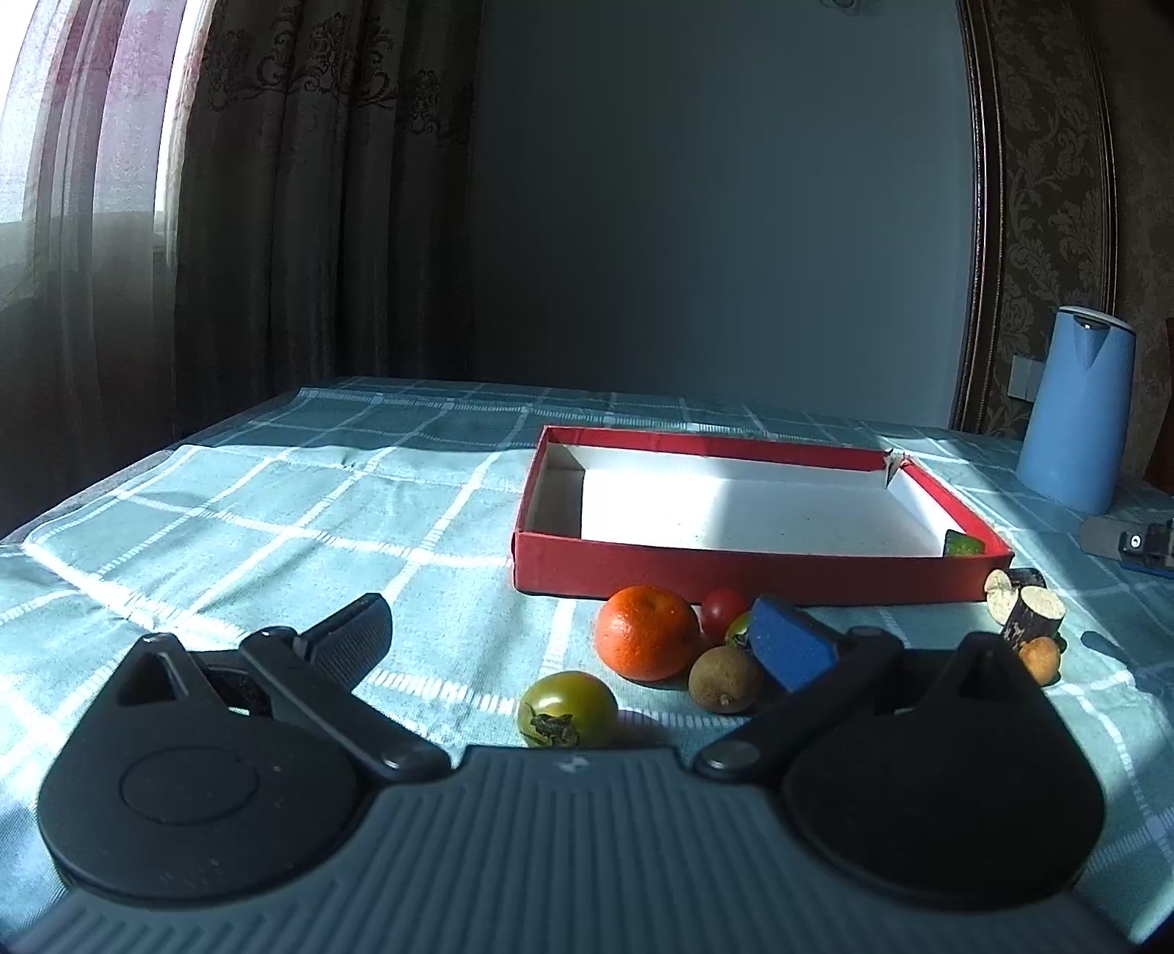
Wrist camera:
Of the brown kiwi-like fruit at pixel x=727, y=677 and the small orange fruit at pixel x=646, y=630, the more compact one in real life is the brown kiwi-like fruit.
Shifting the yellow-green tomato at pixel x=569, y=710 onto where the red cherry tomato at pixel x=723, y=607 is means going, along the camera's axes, 71 millimeters to the right, 12 millimeters up and 79 millimeters forward.
